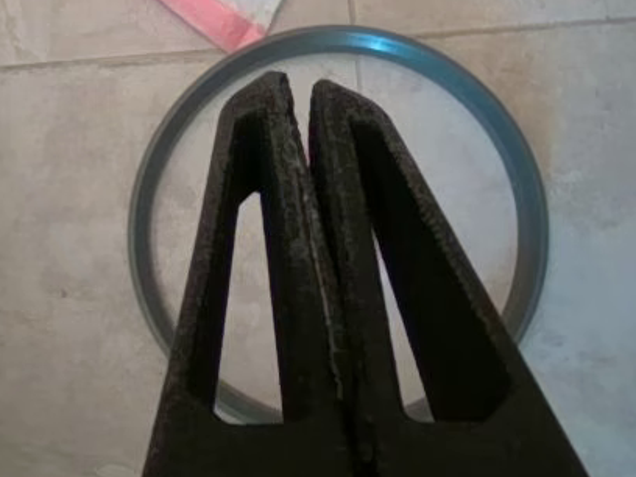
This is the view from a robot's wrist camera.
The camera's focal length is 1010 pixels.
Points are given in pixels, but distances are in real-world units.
Between the point at column 55, row 94 and the point at column 0, row 75, the distance is 38 millimetres.
Between the point at column 137, row 206 and the point at column 53, row 373, the distance is 116 millimetres.
Between the point at column 5, row 186 and the point at column 7, row 176, the distance is 6 millimetres.
The point at column 5, row 186 appears at a camera distance of 613 millimetres.
The camera sees the point at column 53, row 373 at a depth of 612 millimetres.
